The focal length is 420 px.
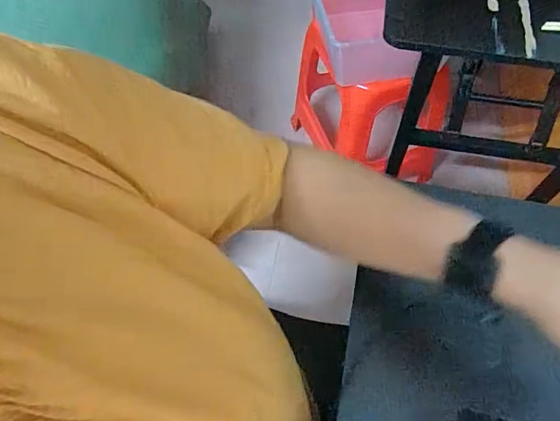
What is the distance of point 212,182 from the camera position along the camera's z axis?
0.30m

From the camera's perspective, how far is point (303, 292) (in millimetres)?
1056

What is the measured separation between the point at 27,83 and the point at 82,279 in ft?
0.29

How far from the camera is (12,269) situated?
186mm

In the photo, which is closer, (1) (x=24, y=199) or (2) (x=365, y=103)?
(1) (x=24, y=199)

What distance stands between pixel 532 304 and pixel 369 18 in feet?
2.87

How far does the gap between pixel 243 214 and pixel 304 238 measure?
0.10 m

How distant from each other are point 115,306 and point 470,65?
65.8cm

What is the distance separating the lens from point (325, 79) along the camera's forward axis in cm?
123.7

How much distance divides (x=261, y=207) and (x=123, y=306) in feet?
0.47

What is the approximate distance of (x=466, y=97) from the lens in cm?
70.2

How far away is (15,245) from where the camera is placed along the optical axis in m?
0.19

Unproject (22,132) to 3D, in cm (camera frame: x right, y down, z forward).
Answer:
(-11.1, -3.6, 20.1)

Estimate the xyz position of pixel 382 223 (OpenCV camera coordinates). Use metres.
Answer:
(0.090, 0.010, 0.352)

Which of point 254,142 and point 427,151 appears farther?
point 427,151

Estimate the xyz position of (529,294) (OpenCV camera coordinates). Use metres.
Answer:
(0.160, 0.053, 0.253)

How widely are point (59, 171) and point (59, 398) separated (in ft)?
0.31

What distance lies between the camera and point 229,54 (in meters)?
1.52

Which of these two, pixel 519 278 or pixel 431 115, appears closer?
pixel 519 278

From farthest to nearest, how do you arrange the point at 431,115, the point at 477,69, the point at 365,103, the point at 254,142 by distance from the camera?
1. the point at 365,103
2. the point at 431,115
3. the point at 477,69
4. the point at 254,142

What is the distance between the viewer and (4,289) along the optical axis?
0.596 feet

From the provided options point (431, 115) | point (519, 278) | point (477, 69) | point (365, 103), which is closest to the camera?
point (519, 278)

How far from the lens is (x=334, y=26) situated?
3.213 ft
